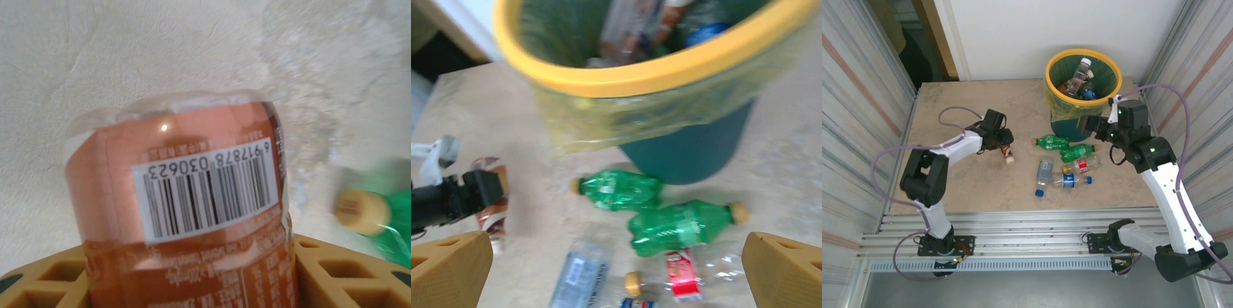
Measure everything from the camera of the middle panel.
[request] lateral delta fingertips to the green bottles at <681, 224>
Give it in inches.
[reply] Right: 3.3 inches
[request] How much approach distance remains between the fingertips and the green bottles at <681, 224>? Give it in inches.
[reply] 7.2 inches
